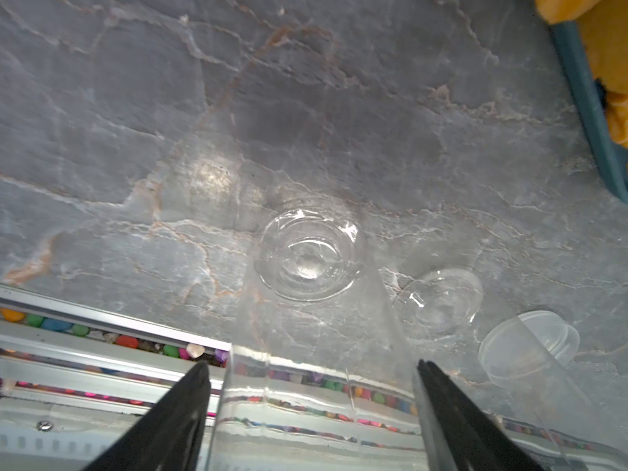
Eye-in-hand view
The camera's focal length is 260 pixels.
Operator: The spot at column 160, row 306 is how far from the camera in centimetres? Format: JSON
Robot: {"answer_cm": 15}
Operator: Find the distance between the spot at column 11, row 146 and the camera. (Unit: centimetres) Format: JSON
Robot: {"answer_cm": 11}
Operator: What distance separates the spot at column 229, row 264 from the spot at column 465, row 434 in centimetres? Format: JSON
Robot: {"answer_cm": 12}
Operator: Is the camera more than 5cm away from the spot at column 465, row 434? Format: JSON
Robot: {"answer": true}
Operator: How far away from the viewer does the spot at column 183, row 372 sit in centimetres? Format: JSON
Robot: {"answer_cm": 19}
